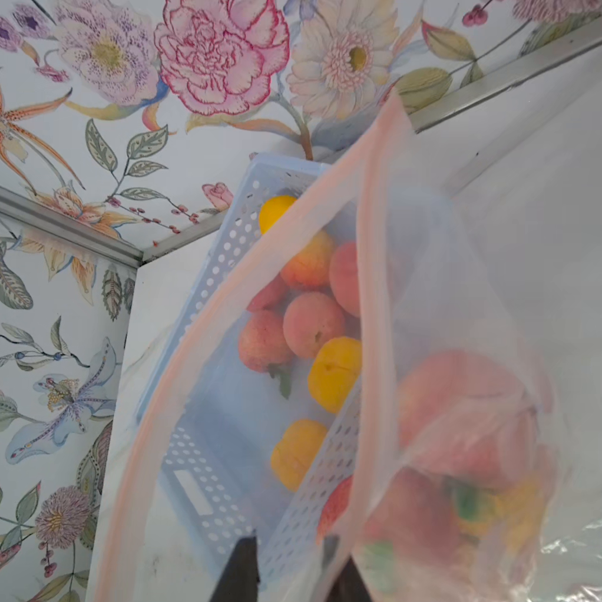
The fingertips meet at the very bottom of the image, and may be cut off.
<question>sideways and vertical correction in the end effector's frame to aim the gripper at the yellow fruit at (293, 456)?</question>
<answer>Right 0.4 cm, down 14.6 cm</answer>
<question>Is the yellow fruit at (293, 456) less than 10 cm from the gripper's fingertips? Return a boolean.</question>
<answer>False</answer>
